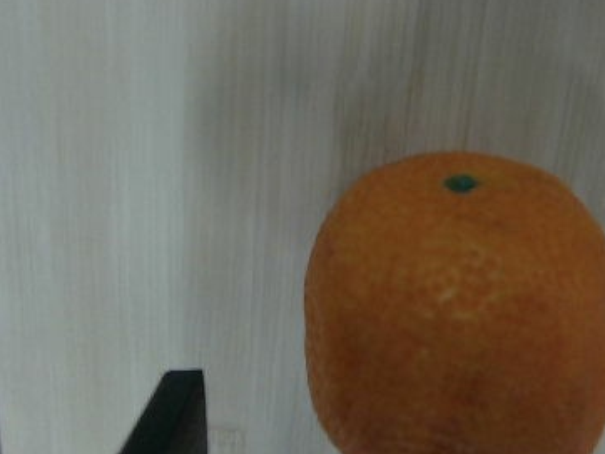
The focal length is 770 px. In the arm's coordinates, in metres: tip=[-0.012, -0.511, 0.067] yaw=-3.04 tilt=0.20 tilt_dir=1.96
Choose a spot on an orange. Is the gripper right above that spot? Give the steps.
Orange: pixel (462, 281)
Going straight down, the gripper lands at: (435, 390)
Gap right in the picture: about 0.005 m
Gap up in the picture: about 0.027 m
Picture right, in the arm's axes = (cos(yaw), sin(yaw)) = (cos(-3.04), sin(-3.04)) = (-0.995, -0.101)
Picture up, in the arm's axes = (-sin(yaw), cos(yaw)) = (0.101, -0.995)
Move = gap right * picture right + gap up * picture up = 0.005 * (-0.995, -0.101) + 0.027 * (0.101, -0.995) = (-0.002, -0.027) m
Goal = tip + move = (-0.012, -0.511) + (-0.002, -0.027) = (-0.014, -0.538) m
Length of the move = sqrt((-0.002)^2 + (-0.027)^2) = 0.027 m
Lined up (within 0.02 m)? 0.027 >= 0.02, so no
